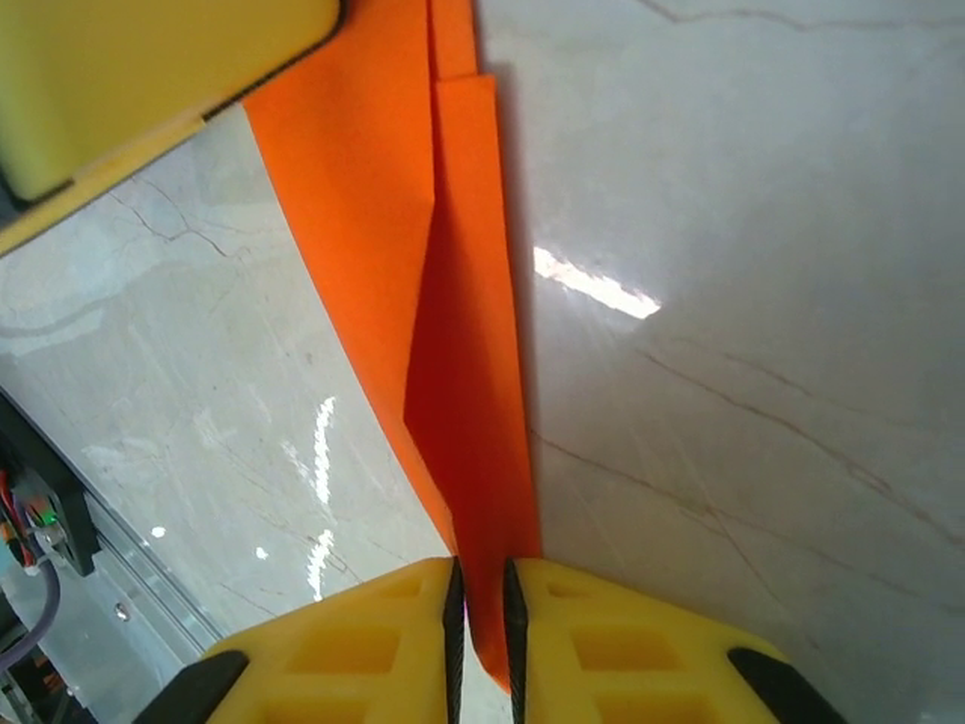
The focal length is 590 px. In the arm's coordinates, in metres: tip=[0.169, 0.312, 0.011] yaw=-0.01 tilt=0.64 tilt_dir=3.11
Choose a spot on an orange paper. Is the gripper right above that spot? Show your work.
Orange paper: at (377, 134)
Spot straight below the gripper: (485, 587)
Error right in the picture ≈ -0.016 m
Error up in the picture ≈ 0.066 m
Picture right, in the arm's axes = (cos(yaw), sin(yaw)) = (cos(-0.01), sin(-0.01)) = (1.000, -0.010)
Picture up, in the arm's axes = (-sin(yaw), cos(yaw)) = (0.010, 1.000)
Move = error right × picture right + error up × picture up = -0.016 × (1.000, -0.010) + 0.066 × (0.010, 1.000) = (-0.015, 0.066) m
Target = tip + move = (0.169, 0.312) + (-0.015, 0.066) = (0.154, 0.378) m
Length of the move = √((-0.015)² + 0.066²) = 0.068 m
Lined up (within 0.02 m)? 0.068 ≥ 0.02, so no
